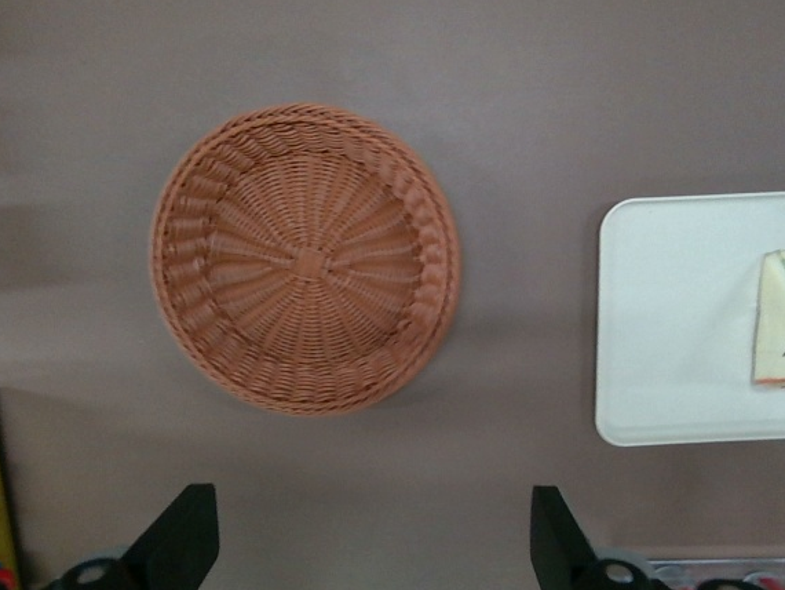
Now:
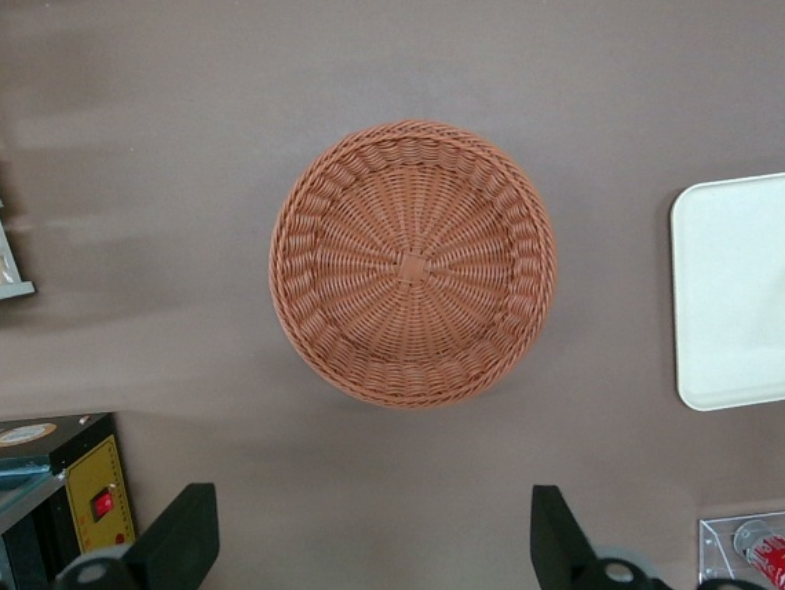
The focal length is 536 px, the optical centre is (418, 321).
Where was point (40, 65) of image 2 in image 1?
out of view
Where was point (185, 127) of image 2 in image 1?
[77, 91]
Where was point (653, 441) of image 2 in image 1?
[566, 473]
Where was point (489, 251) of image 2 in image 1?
[395, 253]
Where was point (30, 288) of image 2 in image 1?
out of view
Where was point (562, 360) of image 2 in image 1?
[472, 377]
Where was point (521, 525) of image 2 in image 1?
[418, 548]
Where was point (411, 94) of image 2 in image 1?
[322, 75]
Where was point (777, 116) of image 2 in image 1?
[726, 131]
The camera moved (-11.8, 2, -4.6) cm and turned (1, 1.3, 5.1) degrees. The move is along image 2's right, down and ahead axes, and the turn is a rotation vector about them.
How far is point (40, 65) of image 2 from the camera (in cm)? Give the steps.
Match in image 1: out of view, so can't triangulate
Depth by eye: about 55.1 cm
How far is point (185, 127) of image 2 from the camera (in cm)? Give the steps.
Match in image 1: (77, 91)
Lens distortion: small
With the camera's turn undone = (77, 91) rotated by (-1, -1.3, -5.1) degrees = (43, 130)
Parallax in x = 43 - 185 = -142 px
Pixels from centre = 43 - 418 = -375 px
Depth = (focal length * move right - pixels from centre * move ahead) / parallax = (536 * (-11.8) - (-375) * (-4.6)) / (-142) = (-6324.8 - 1725) / (-142) = -8049.8 / (-142) = 56.7 cm
